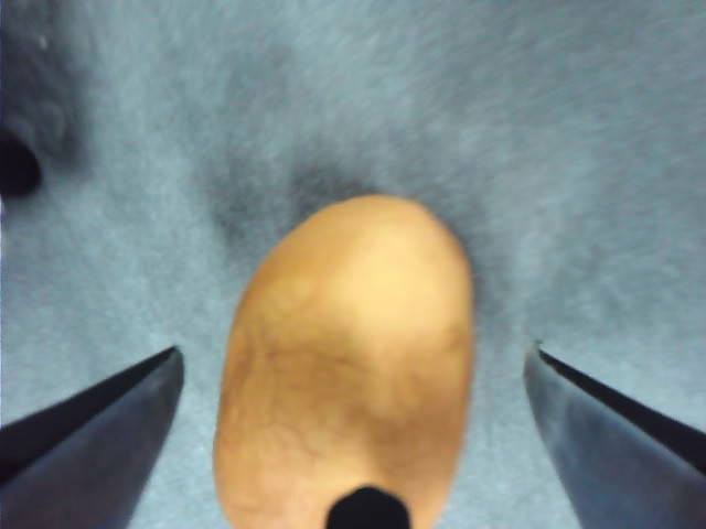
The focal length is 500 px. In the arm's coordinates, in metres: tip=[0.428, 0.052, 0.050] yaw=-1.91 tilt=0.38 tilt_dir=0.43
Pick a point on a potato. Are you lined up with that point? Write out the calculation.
Potato: pixel (348, 354)
Where the gripper would land: (365, 382)
Offset right in the picture ≈ 0.003 m
Offset up in the picture ≈ 0.015 m
Picture right, in the arm's axes = (cos(yaw), sin(yaw)) = (cos(-1.91), sin(-1.91)) = (-0.333, -0.943)
Picture up, in the arm's axes = (-sin(yaw), cos(yaw)) = (0.943, -0.333)
Move = offset right × picture right + offset up × picture up = 0.003 × (-0.333, -0.943) + 0.015 × (0.943, -0.333) = (0.013, -0.008) m
New position = tip + move = (0.428, 0.052) + (0.013, -0.008) = (0.441, 0.044) m
Distance to move = √(0.013² + (-0.008)²) = 0.015 m
Lined up (within 0.02 m)? 0.015 < 0.02, so yes
